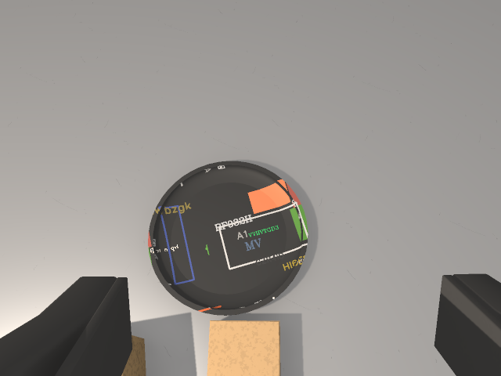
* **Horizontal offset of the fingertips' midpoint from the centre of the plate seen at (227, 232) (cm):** 10.9
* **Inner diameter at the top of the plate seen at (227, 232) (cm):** 12.9
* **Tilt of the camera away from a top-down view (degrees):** 24
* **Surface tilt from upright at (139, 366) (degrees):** 0
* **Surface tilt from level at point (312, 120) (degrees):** 0
